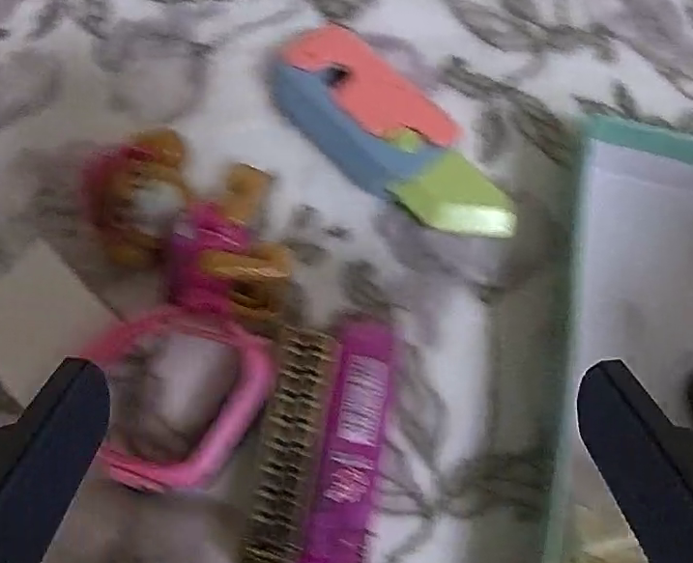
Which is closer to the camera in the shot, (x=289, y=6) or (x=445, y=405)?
(x=445, y=405)

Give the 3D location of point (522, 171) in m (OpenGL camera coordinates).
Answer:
(0.070, 0.042, -0.224)

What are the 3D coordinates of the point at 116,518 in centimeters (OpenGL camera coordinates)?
(-7.4, -7.9, -17.3)

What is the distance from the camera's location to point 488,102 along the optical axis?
23.5 centimetres

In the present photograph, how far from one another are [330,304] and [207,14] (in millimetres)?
146

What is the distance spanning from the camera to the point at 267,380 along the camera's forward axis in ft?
0.579

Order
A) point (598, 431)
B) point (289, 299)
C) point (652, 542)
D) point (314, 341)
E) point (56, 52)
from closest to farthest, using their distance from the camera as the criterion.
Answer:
point (652, 542) → point (598, 431) → point (314, 341) → point (289, 299) → point (56, 52)

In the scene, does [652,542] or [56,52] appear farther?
[56,52]

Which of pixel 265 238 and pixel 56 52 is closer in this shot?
pixel 265 238

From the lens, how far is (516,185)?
0.223 meters

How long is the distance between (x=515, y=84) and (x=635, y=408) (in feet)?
0.597

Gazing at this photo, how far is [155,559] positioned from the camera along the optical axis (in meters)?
0.170

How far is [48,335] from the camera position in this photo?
168 millimetres

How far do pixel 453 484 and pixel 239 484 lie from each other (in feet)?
0.224

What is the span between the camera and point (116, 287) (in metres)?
0.200

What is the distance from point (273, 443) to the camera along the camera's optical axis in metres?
0.169

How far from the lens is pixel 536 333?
0.203m

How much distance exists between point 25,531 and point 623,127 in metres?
0.218

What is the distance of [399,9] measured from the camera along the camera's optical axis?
246 mm

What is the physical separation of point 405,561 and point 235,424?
7.0 centimetres

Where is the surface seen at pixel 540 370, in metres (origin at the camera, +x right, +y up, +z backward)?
(0.067, -0.032, -0.198)

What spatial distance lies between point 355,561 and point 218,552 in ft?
0.140

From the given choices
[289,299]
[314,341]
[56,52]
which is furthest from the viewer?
[56,52]
